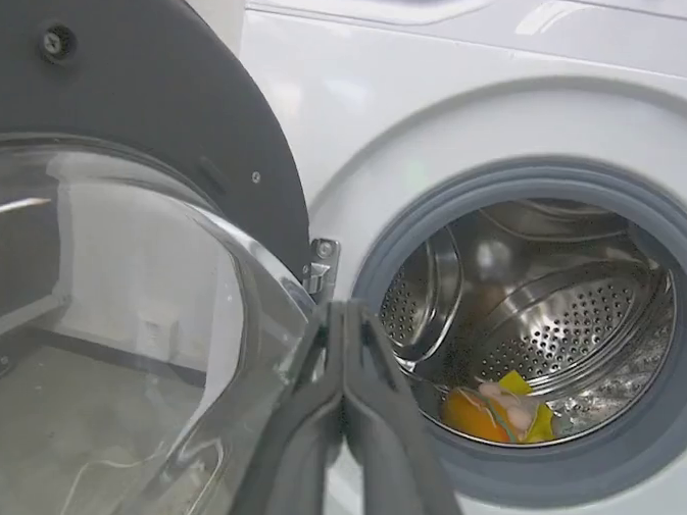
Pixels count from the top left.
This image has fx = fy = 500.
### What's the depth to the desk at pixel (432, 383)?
I can't answer that: there isn't a desk in the photo.

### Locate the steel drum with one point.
(568, 317)

